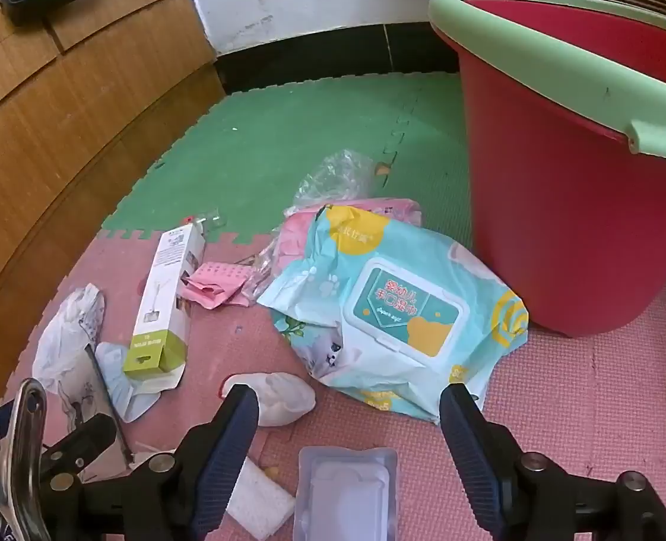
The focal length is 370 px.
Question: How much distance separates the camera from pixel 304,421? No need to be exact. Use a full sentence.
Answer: In this image, the depth of pixel 304,421 is roughly 297 millimetres.

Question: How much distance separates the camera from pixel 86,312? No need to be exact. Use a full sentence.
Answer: In this image, the depth of pixel 86,312 is roughly 421 millimetres.

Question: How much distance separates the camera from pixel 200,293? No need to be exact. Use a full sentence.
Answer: In this image, the depth of pixel 200,293 is roughly 382 millimetres.

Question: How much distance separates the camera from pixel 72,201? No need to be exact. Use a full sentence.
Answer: In this image, the depth of pixel 72,201 is roughly 566 millimetres.

